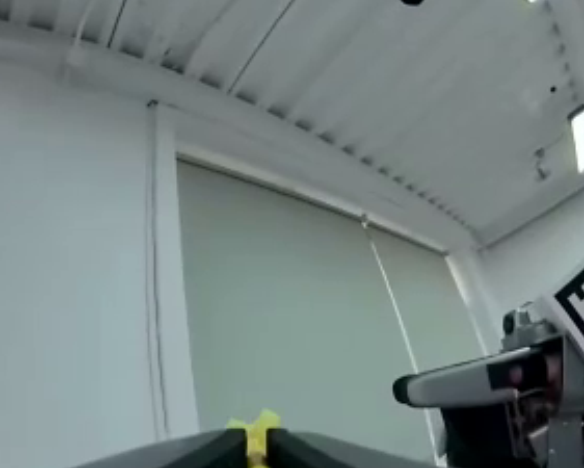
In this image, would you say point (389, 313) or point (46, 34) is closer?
point (46, 34)

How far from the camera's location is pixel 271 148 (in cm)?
201.5

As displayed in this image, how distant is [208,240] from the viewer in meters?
1.53

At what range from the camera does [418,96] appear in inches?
88.86

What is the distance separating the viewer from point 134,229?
1.07m

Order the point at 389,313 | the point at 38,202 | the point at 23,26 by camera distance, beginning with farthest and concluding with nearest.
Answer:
the point at 389,313
the point at 23,26
the point at 38,202

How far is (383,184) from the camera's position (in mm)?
2863

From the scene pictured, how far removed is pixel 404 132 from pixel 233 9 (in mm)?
1632

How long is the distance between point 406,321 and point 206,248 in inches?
68.37

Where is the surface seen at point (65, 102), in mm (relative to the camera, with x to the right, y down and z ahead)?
(-1006, -637, 1192)

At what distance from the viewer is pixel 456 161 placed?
298.4 cm

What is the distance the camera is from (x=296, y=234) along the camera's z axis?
206.1 cm

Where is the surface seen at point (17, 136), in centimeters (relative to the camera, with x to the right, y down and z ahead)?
(-103.4, -41.9, 94.1)

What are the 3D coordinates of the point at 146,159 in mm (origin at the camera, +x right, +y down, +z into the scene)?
(-646, -354, 1326)

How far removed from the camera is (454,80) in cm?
217.9

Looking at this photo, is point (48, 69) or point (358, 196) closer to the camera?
point (48, 69)

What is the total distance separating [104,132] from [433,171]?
286.7 cm

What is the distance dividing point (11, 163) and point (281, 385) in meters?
1.45

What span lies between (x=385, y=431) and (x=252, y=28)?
2.40 m

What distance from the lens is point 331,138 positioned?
96.15 inches

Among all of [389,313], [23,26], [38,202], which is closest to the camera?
[38,202]

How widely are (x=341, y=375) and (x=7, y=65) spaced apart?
234.4cm

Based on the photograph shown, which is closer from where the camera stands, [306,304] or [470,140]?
[306,304]
